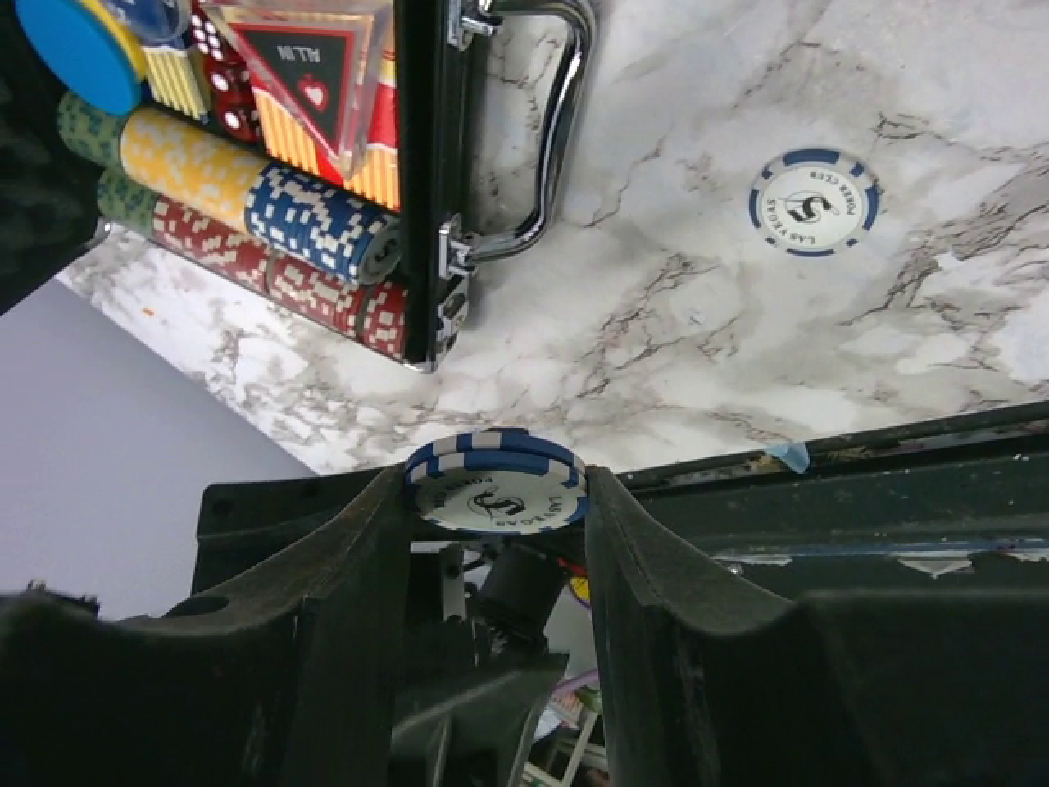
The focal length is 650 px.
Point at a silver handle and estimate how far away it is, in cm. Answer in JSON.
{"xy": [566, 90], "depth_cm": 21.2}
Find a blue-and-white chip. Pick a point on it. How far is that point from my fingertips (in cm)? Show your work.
Where the fingertips would meet: at (502, 482), depth ≈ 14.9 cm
Blue-and-white chip: at (813, 195), depth ≈ 21.1 cm
Forward = object depth - fingertip depth = 21.1 - 14.9 = 6.2 cm
Right of the fingertips ≈ 10.0 cm
Down from the fingertips ≈ -8.6 cm
Total distance = √(forward² + right² + down²) = √(6.2² + 10.0² + (-8.6)²) = 14.6 cm
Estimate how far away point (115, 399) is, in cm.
63.9
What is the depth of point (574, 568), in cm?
53.4
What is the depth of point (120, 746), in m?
0.04
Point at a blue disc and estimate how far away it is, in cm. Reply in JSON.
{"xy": [68, 33], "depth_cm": 25.1}
